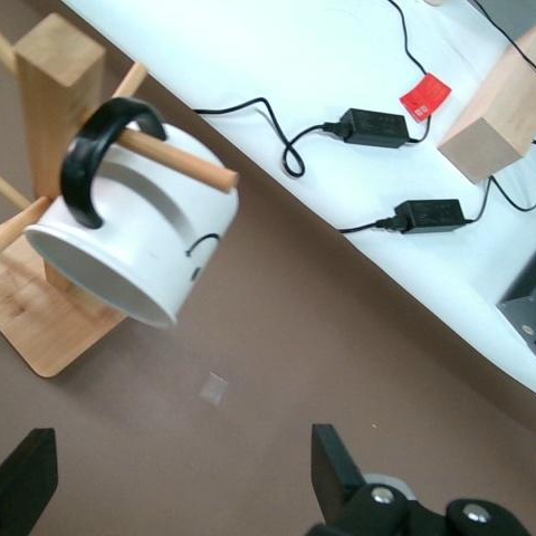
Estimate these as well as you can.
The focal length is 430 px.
(1) What tool-frame translation puts the tip on the cup at x=137, y=239 in millimetres? Number only. Count right and down and forward as positive.
Solution: -26, -74, 49
